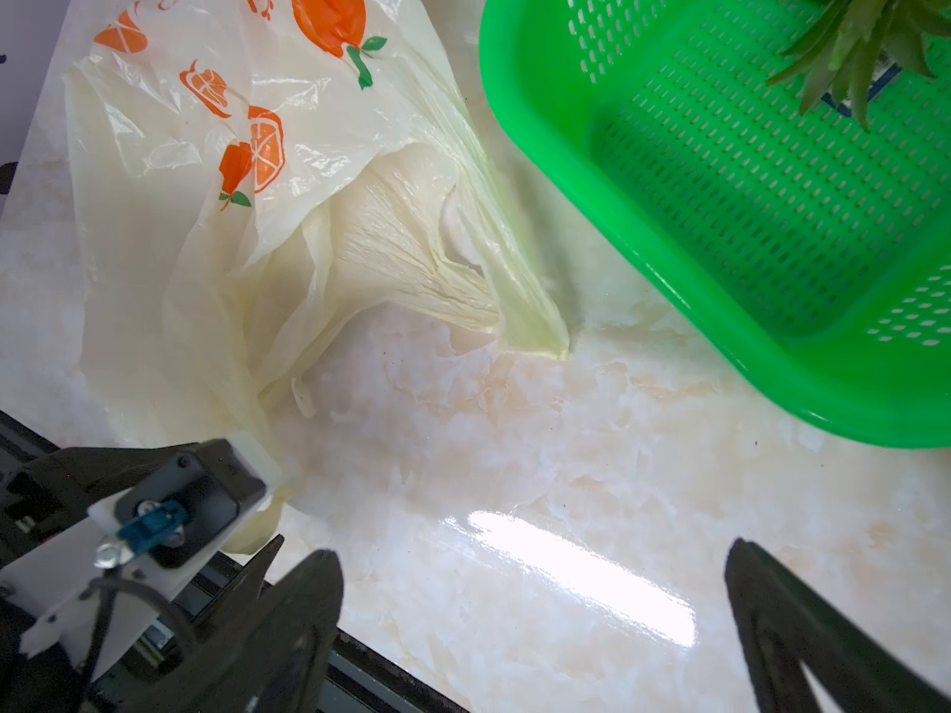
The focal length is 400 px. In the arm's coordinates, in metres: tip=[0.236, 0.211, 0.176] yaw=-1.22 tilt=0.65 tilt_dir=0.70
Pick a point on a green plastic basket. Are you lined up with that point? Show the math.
Green plastic basket: at (893, 268)
Where the gripper would land if lowered vertically: (601, 468)
Error right in the image ≈ 0.162 m
Error up in the image ≈ 0.107 m
Image right, in the arm's axes = (cos(yaw), sin(yaw)) = (cos(-1.22), sin(-1.22)) = (0.344, -0.939)
Image up, in the arm's axes = (-sin(yaw), cos(yaw)) = (0.939, 0.344)
Move = error right × image right + error up × image up = 0.162 × (0.344, -0.939) + 0.107 × (0.939, 0.344) = (0.156, -0.115) m
Goal = tip + move = (0.236, 0.211) + (0.156, -0.115) = (0.392, 0.096) m
Distance to move = √(0.156² + (-0.115)²) = 0.194 m
Lined up (within 0.02 m)? 0.194 ≥ 0.02, so no
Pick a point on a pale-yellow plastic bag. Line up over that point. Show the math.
Pale-yellow plastic bag: at (286, 186)
Where the gripper would land if lowered vertically: (601, 468)
Error right in the image ≈ -0.191 m
Error up in the image ≈ 0.164 m
Image right, in the arm's axes = (cos(yaw), sin(yaw)) = (cos(-1.22), sin(-1.22)) = (0.344, -0.939)
Image up, in the arm's axes = (-sin(yaw), cos(yaw)) = (0.939, 0.344)
Move = error right × image right + error up × image up = -0.191 × (0.344, -0.939) + 0.164 × (0.939, 0.344) = (0.088, 0.236) m
Goal = tip + move = (0.236, 0.211) + (0.088, 0.236) = (0.324, 0.447) m
Distance to move = √(0.088² + 0.236²) = 0.252 m
Lined up before moving (within 0.02 m)? 0.252 ≥ 0.02, so no
